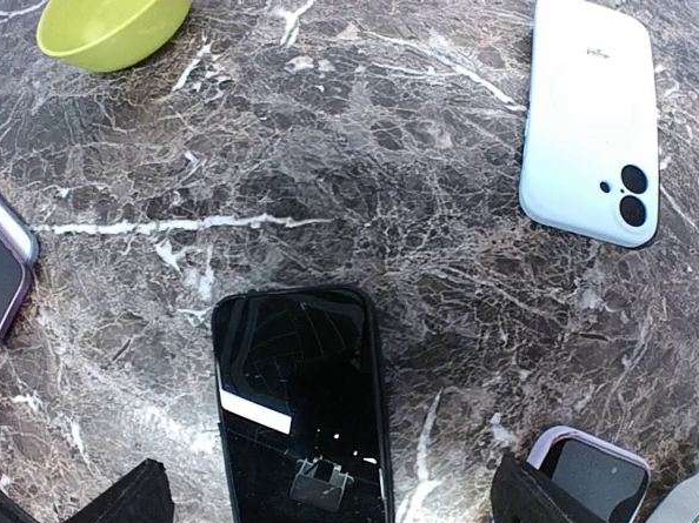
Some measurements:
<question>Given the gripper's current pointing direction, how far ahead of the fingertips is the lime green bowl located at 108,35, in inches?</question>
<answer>Around 5.8 in</answer>
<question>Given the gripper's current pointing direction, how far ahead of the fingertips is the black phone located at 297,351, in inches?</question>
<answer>Around 3.1 in</answer>
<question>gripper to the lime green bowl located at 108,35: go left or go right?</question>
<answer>Left</answer>
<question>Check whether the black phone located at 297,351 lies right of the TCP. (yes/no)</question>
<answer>No</answer>
